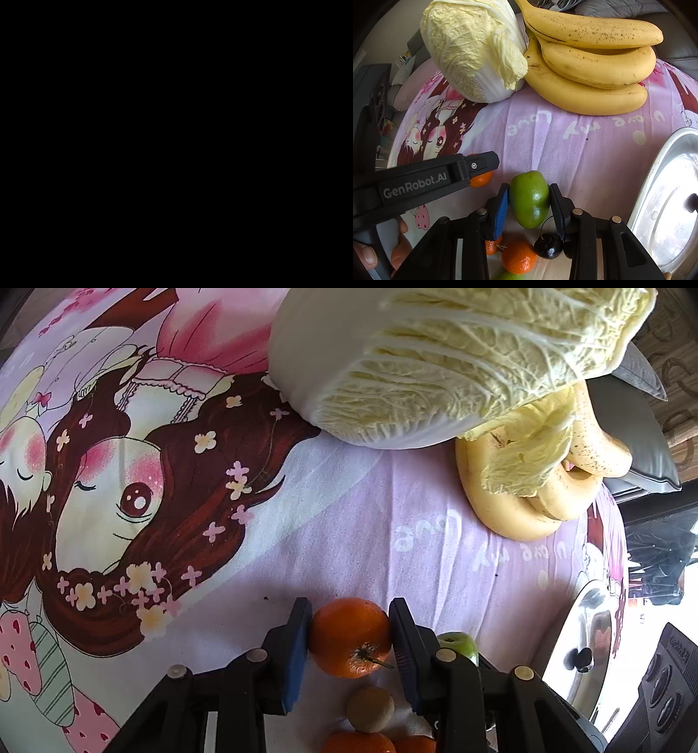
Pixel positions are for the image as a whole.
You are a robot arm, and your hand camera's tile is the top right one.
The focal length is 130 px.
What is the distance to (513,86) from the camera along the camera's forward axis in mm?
111

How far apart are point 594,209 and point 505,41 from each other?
16.6 centimetres

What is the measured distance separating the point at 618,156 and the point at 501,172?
0.129 m

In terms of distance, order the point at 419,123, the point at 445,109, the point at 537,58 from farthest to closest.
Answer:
1. the point at 419,123
2. the point at 445,109
3. the point at 537,58

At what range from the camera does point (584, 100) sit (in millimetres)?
125

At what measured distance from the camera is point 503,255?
0.315 feet

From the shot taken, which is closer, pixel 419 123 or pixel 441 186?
pixel 441 186

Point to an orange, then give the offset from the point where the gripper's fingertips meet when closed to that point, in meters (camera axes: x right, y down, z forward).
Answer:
[519, 259], offset (-0.009, 0.060, -0.040)

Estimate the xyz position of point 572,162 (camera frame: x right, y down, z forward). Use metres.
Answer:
(0.045, 0.011, 0.128)

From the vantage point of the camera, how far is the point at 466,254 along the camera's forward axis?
0.042m

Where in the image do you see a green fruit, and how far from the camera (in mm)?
(529, 198), 99 mm

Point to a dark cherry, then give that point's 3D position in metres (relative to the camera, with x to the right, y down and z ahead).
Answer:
[548,245], at (0.018, 0.082, 0.094)

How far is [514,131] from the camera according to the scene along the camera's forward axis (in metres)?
0.157

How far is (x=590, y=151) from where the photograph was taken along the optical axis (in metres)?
0.126

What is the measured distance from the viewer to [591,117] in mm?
139

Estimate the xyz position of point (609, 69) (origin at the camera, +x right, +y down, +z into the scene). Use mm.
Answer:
(77, -77, 89)

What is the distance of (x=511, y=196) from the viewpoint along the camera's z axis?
107 millimetres

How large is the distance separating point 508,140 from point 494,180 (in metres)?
0.049

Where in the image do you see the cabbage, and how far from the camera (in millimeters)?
(473, 49), 81 millimeters

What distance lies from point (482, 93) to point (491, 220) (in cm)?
13.9

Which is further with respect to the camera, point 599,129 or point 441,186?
point 599,129
